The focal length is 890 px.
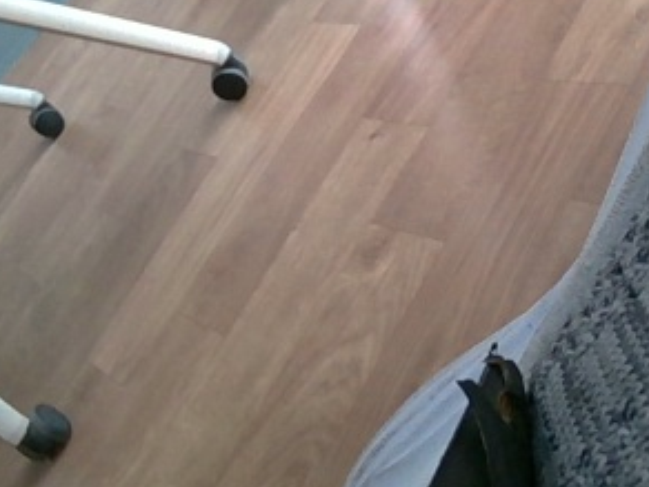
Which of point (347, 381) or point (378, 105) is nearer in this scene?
point (347, 381)

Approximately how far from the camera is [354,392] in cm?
77.9

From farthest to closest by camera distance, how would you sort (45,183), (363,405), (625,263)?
(45,183) > (363,405) > (625,263)

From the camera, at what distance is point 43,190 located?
142.8 cm

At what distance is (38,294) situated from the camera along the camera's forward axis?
1.25m

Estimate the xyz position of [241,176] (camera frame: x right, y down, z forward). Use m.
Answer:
(-0.098, -0.081, 1.091)

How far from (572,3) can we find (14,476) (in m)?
0.80

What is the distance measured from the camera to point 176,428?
920 millimetres

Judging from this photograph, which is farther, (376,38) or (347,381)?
(376,38)

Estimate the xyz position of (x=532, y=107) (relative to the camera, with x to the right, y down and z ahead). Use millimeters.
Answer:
(197, -128, 820)

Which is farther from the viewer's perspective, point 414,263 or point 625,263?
point 414,263

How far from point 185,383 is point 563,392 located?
889 millimetres

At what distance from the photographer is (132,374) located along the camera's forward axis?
1015 mm

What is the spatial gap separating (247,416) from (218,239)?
0.26 meters

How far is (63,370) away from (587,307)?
1081 millimetres

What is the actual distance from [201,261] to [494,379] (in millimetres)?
974

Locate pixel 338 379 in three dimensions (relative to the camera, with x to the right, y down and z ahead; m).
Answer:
(0.015, 0.120, 0.800)

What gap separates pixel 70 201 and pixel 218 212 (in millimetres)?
361

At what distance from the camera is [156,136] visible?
1.29 meters

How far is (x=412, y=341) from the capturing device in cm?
76.3

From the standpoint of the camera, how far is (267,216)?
3.314 ft

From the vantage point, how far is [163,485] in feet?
2.90

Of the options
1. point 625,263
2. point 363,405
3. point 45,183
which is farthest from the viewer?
point 45,183
